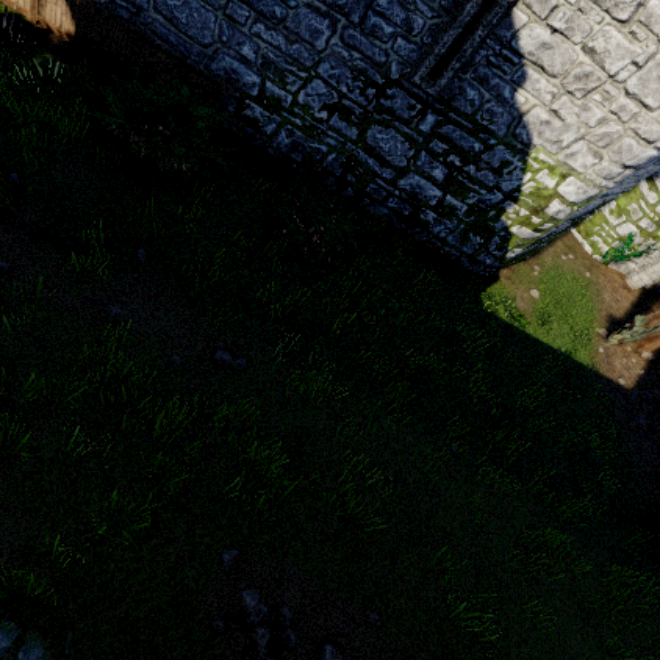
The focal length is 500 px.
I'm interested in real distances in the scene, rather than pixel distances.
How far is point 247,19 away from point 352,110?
2.75m

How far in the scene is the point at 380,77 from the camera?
10.7 m

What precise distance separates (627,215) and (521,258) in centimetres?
487

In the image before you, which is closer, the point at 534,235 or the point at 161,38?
the point at 161,38

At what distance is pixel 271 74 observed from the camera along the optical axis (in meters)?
10.9

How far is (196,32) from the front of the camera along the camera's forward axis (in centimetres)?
1046

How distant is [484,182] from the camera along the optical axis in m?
12.2

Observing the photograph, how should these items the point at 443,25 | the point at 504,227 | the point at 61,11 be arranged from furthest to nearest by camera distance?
the point at 504,227
the point at 61,11
the point at 443,25

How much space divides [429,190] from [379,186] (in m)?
1.23

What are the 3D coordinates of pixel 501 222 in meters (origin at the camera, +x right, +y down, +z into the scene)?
(4.29, -2.68, 13.11)

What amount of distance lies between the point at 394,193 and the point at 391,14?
4022 millimetres

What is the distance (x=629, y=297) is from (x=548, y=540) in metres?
11.3

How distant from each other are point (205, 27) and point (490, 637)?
12.0 metres

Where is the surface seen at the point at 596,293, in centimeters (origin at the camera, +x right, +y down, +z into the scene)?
(904, -121, 1772)

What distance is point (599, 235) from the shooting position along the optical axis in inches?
719

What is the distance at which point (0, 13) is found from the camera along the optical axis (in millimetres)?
10250

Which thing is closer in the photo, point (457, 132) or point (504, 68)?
point (504, 68)

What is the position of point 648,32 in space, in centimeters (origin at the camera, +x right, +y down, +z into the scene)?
(553, -518, 936)

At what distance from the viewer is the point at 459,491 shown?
10.1 meters

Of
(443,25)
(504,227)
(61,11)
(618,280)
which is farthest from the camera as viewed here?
(618,280)

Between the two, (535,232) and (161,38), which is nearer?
(161,38)

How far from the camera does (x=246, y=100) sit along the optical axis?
37.7ft

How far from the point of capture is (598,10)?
9.21 meters
